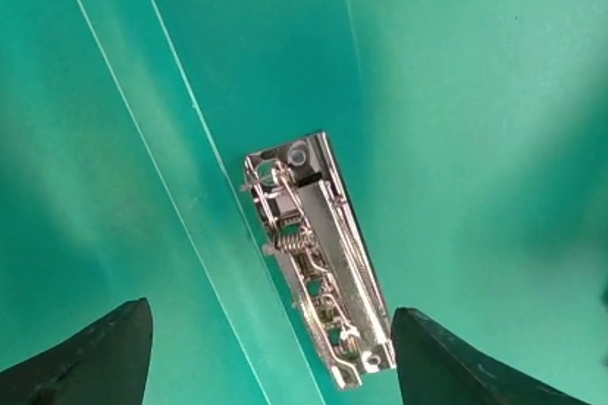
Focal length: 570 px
<question>Planning a pinch grasp: is the metal clip narrower than the 3 inches finger gap? Answer yes or no.</question>
<answer>yes</answer>
